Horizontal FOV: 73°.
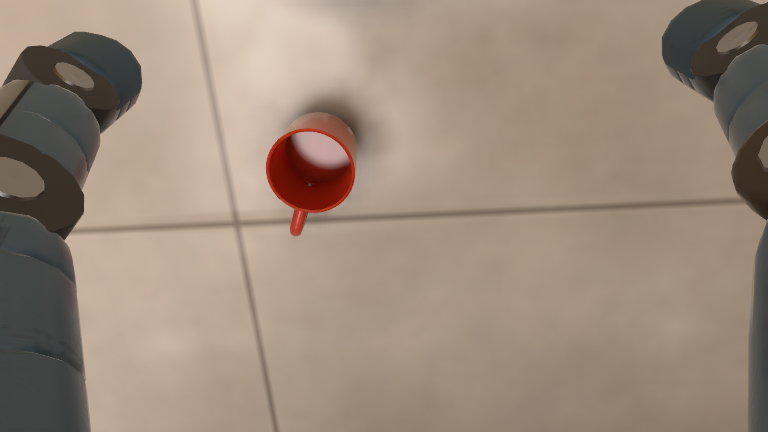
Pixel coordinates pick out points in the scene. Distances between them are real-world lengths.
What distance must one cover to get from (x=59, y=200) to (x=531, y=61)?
41.2 cm

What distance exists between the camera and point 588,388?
1.896 feet

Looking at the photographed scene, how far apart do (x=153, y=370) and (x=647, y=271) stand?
53.2cm

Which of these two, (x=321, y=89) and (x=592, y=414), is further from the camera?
(x=592, y=414)

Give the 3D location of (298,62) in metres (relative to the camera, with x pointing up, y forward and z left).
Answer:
(0.129, 0.436, 0.072)

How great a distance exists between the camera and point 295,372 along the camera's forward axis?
57.4 centimetres

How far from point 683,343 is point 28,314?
619 mm

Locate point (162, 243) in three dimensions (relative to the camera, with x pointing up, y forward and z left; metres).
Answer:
(-0.027, 0.509, 0.217)

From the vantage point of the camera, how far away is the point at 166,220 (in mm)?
499

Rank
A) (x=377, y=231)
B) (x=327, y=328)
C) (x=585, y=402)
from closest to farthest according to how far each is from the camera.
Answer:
(x=377, y=231)
(x=327, y=328)
(x=585, y=402)

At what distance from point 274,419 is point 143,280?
0.220 m

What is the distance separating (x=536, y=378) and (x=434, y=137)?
0.299 metres

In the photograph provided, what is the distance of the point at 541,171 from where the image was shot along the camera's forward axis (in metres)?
0.473

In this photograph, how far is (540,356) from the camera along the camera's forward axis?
22.06 inches

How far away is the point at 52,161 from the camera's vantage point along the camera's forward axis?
8.6 centimetres

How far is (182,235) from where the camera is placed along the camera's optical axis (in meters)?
0.505

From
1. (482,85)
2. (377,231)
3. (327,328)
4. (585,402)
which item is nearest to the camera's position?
(482,85)

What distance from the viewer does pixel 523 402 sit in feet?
1.927

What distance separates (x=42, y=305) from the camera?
2.59 inches

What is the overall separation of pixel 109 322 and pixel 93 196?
0.145 metres

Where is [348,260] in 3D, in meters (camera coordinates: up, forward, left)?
(-0.044, 0.514, 0.035)

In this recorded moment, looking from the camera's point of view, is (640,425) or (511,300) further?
(640,425)

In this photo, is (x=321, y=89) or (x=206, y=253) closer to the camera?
(x=321, y=89)
